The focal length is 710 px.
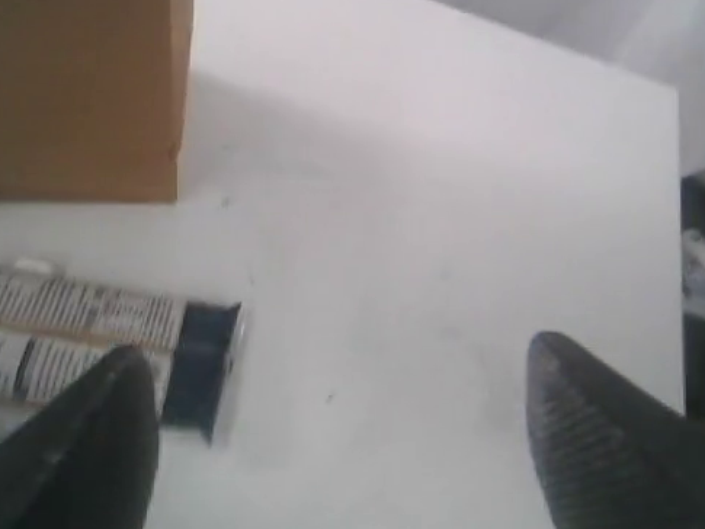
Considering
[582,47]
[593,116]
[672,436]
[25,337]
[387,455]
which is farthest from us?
[582,47]

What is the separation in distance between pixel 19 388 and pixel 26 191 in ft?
0.464

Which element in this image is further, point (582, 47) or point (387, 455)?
point (582, 47)

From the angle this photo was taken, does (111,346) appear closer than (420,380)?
Yes

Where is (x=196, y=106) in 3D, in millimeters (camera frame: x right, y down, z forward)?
(-129, -130, 581)

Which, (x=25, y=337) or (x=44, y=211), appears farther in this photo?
(x=44, y=211)

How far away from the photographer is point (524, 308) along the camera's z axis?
0.571m

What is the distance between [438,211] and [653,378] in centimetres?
20.6

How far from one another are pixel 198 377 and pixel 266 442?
64 mm

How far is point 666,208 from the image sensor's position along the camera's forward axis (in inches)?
25.78

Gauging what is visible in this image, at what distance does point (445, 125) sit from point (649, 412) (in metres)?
0.565

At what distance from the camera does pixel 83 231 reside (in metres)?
0.507

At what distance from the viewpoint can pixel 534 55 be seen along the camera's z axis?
707 mm

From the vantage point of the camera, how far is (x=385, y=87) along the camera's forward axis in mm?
641

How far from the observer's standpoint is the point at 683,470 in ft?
0.259

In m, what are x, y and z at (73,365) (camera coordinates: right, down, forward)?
(-0.168, 0.061, 0.435)

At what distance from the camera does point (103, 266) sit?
0.499m

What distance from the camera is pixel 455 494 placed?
492mm

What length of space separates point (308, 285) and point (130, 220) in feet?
0.458

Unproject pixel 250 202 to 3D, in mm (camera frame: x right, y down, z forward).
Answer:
(-79, -48, 552)

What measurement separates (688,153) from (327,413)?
0.608 m

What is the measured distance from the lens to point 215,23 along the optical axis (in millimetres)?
627

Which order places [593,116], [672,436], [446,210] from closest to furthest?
1. [672,436]
2. [446,210]
3. [593,116]
